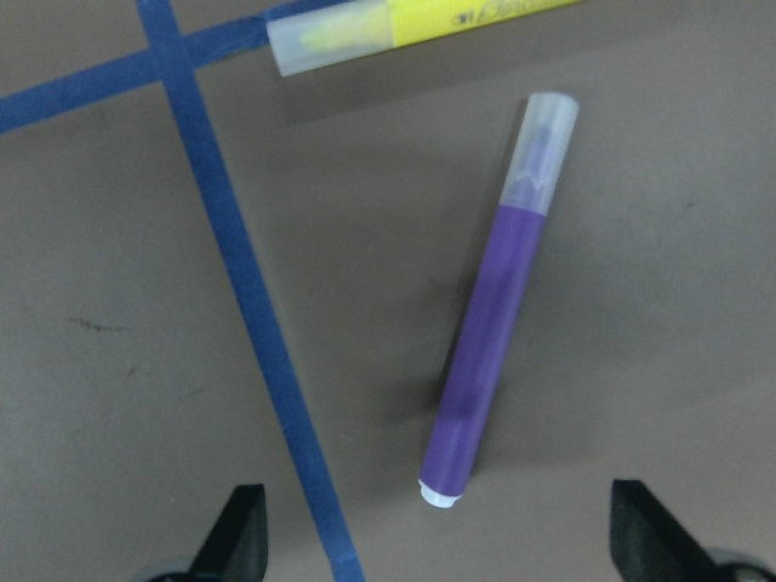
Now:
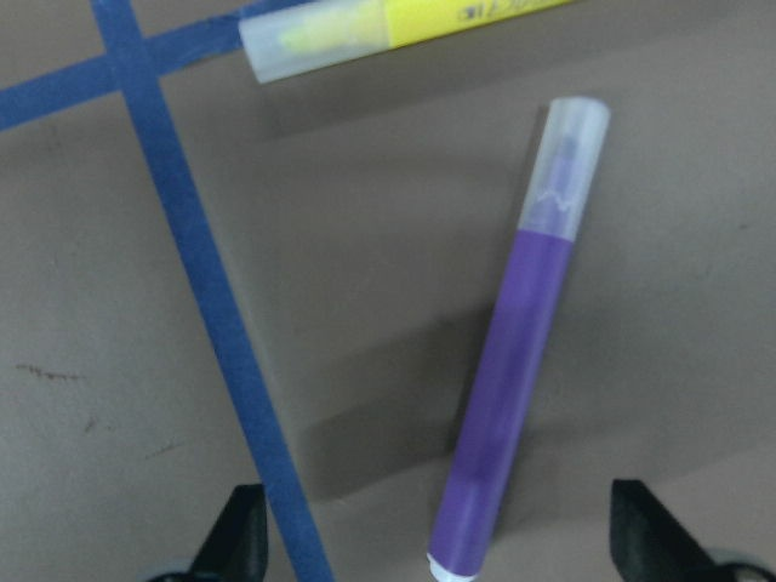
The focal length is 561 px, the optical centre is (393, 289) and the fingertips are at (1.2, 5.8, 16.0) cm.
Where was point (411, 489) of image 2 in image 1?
[406, 427]
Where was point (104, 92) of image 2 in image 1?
[147, 82]
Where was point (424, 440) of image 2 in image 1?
[417, 386]
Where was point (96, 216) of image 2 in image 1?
[139, 190]
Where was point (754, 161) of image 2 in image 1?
[702, 149]
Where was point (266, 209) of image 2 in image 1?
[285, 185]
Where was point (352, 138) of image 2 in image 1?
[360, 125]
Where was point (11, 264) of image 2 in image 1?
[64, 231]
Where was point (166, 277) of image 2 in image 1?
[199, 243]
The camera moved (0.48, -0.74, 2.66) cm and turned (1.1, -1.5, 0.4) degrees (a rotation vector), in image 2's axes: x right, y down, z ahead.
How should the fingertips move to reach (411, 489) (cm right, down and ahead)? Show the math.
In image 1: (406, 427)
Lens distortion: small
Without the rotation = (406, 427) rotated by (-1.1, 1.5, -0.4) degrees = (422, 438)
Parallax in y = 438 − 489 = -51 px
Pixels from centre = 438 − 289 = 149 px
Depth = (focal length × move down − pixels from centre × move ahead) / parallax = (561 × (-0.74) − 149 × 2.66) / (-51) = (-415.14 − 396.34) / (-51) = -811.48 / (-51) = 15.9 cm
Right of the camera = (x − centre x) × depth / focal length = (411 − 393) × 15.9 / 561 = 0.5 cm
Down from the camera = (y − centre y) × depth / focal length = (489 − 289) × 15.9 / 561 = 5.7 cm
From the fingertips = (right, down, depth) − fingertips = (0.5, 5.7, 15.9) − (1.2, 5.8, 16.0) = (-0.7, -0.1, -0.1) cm
Would the fingertips close on that exact spot? yes
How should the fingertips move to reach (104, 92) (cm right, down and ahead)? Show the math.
In image 1: (147, 82)
Lens distortion: small
Without the rotation = (147, 82) rotated by (-1.1, 1.5, -0.4) degrees = (165, 98)
Parallax in x = 165 − 104 = 61 px
Pixels from centre = 165 − 393 = -228 px
Depth = (focal length × move right − pixels from centre × move ahead) / parallax = (561 × 0.48 − (-228) × 2.66) / 61 = (269.28 − (-606.48)) / 61 = 875.76 / 61 = 14.4 cm
Right of the camera = (x − centre x) × depth / focal length = (104 − 393) × 14.4 / 561 = -7.4 cm
Down from the camera = (y − centre y) × depth / focal length = (92 − 289) × 14.4 / 561 = -5.1 cm
From the fingertips = (right, down, depth) − fingertips = (-7.4, -5.1, 14.4) − (1.2, 5.8, 16.0) = (-8.6, -10.9, -1.6) cm
Would the fingertips close on that exact spot? no
